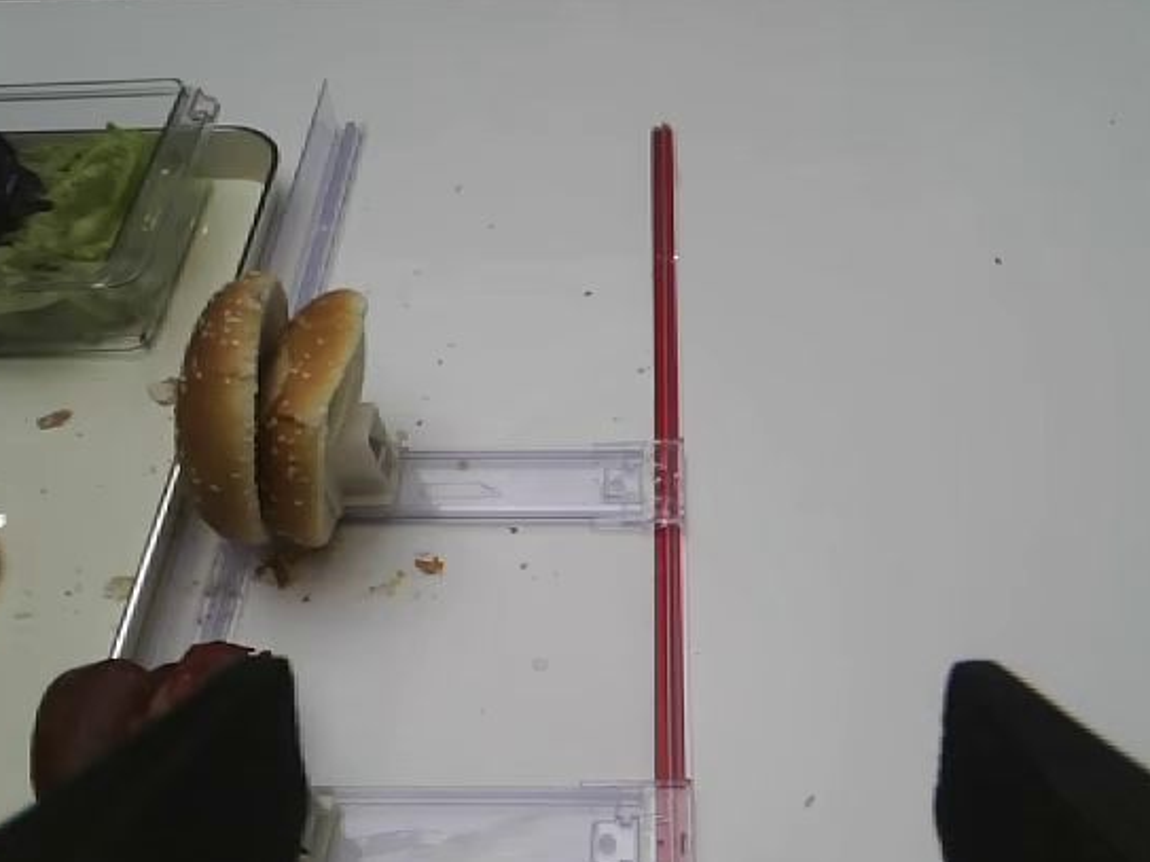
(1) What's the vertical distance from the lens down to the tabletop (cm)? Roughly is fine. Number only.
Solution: 34
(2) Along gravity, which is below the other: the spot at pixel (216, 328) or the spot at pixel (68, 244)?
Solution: spot at pixel (68, 244)
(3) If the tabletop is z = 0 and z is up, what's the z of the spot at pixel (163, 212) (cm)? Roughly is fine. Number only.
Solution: 3
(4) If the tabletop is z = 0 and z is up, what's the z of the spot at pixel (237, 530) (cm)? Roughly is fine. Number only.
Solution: 5
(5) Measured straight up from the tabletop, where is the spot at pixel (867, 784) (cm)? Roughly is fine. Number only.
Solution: 0
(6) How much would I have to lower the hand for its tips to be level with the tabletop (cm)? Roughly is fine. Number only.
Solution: 22
